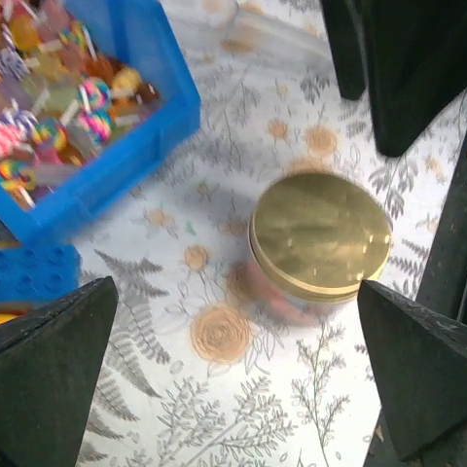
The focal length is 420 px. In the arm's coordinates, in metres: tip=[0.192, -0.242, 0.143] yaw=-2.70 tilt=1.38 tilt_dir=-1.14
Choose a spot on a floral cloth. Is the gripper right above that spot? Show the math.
Floral cloth: at (230, 389)
Spot straight below the gripper: (217, 370)
Error right in the picture ≈ 0.008 m
Error up in the picture ≈ -0.011 m
Picture right, in the arm's axes = (cos(yaw), sin(yaw)) = (cos(-2.70), sin(-2.70)) = (-0.904, -0.427)
Picture up, in the arm's axes = (-sin(yaw), cos(yaw)) = (0.427, -0.904)
Move = error right * picture right + error up * picture up = 0.008 * (-0.904, -0.427) + (-0.011) * (0.427, -0.904) = (-0.012, 0.007) m
New position = tip + move = (0.192, -0.242) + (-0.012, 0.007) = (0.180, -0.235) m
Distance to move = sqrt((-0.012)^2 + 0.007^2) = 0.014 m
Lined up (within 0.02 m)? 0.014 < 0.02, so yes
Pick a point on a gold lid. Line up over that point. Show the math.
Gold lid: at (318, 229)
Spot straight below the gripper: (217, 370)
Error right in the picture ≈ 0.052 m
Error up in the picture ≈ 0.066 m
Picture right, in the arm's axes = (cos(yaw), sin(yaw)) = (cos(-2.70), sin(-2.70)) = (-0.904, -0.427)
Picture up, in the arm's axes = (-sin(yaw), cos(yaw)) = (0.427, -0.904)
Move = error right * picture right + error up * picture up = 0.052 * (-0.904, -0.427) + 0.066 * (0.427, -0.904) = (-0.019, -0.082) m
New position = tip + move = (0.192, -0.242) + (-0.019, -0.082) = (0.173, -0.324) m
Distance to move = sqrt((-0.019)^2 + (-0.082)^2) = 0.084 m
Already lined up (within 0.02 m)? 0.084 >= 0.02, so no
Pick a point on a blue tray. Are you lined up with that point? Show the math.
Blue tray: at (126, 24)
Spot straight below the gripper: (217, 370)
Error right in the picture ≈ -0.071 m
Error up in the picture ≈ 0.201 m
Picture right, in the arm's axes = (cos(yaw), sin(yaw)) = (cos(-2.70), sin(-2.70)) = (-0.904, -0.427)
Picture up, in the arm's axes = (-sin(yaw), cos(yaw)) = (0.427, -0.904)
Move = error right * picture right + error up * picture up = -0.071 * (-0.904, -0.427) + 0.201 * (0.427, -0.904) = (0.150, -0.151) m
New position = tip + move = (0.192, -0.242) + (0.150, -0.151) = (0.342, -0.393) m
Distance to move = sqrt(0.150^2 + (-0.151)^2) = 0.213 m
Lined up (within 0.02 m)? 0.213 >= 0.02, so no
